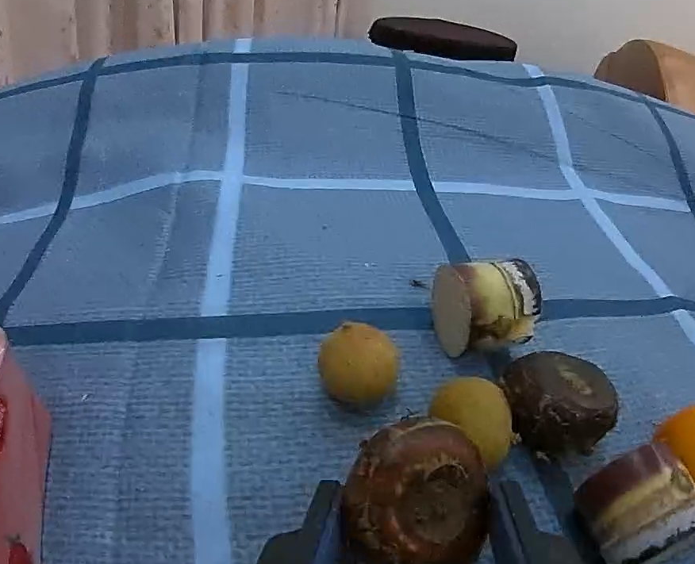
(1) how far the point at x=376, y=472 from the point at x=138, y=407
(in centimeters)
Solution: Approx. 8.9 centimetres
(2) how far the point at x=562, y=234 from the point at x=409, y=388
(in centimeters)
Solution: Approx. 14.0 centimetres
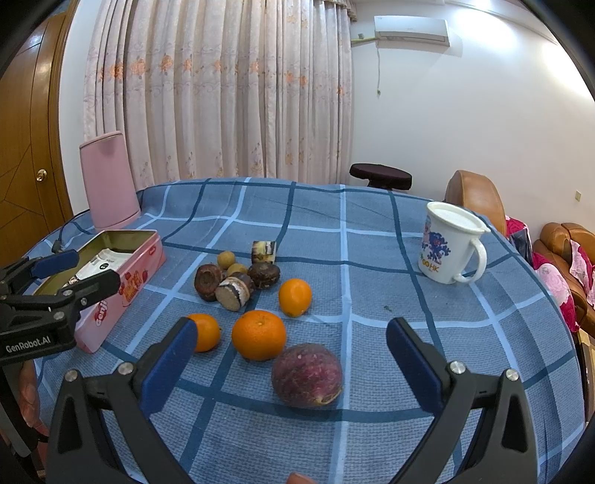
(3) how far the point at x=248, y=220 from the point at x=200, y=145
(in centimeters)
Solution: Approx. 103.9 centimetres
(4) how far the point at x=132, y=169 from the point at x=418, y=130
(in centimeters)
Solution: Approx. 251.0 centimetres
